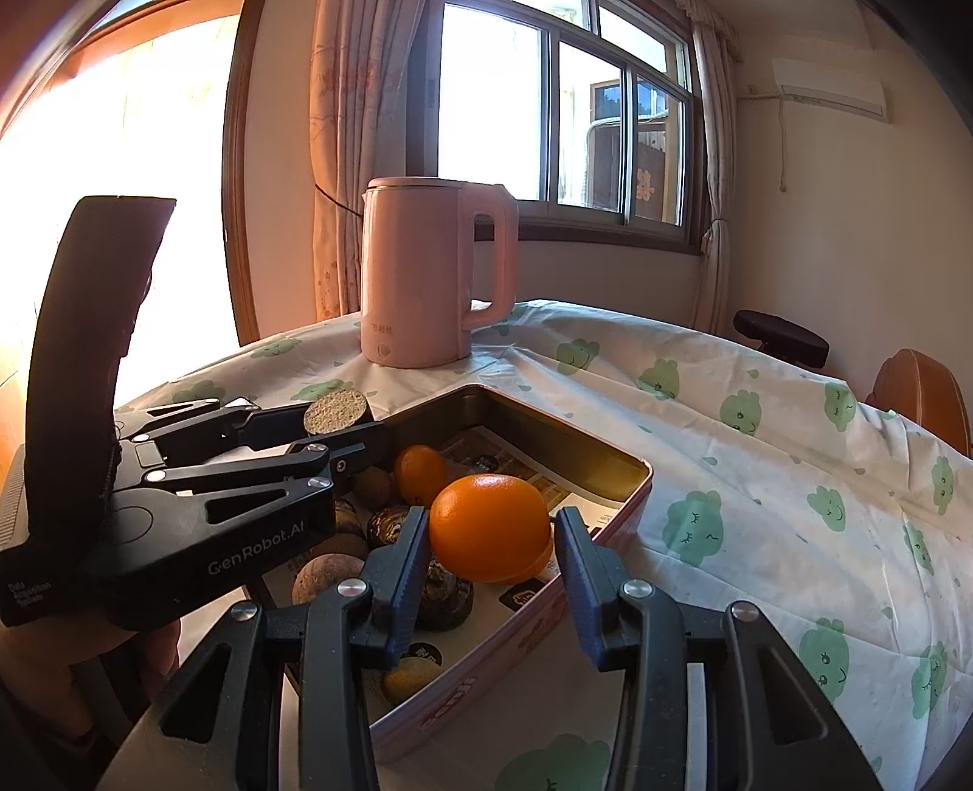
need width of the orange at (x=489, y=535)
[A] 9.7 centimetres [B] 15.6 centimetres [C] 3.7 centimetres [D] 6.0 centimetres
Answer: C
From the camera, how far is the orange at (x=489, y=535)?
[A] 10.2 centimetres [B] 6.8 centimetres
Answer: A
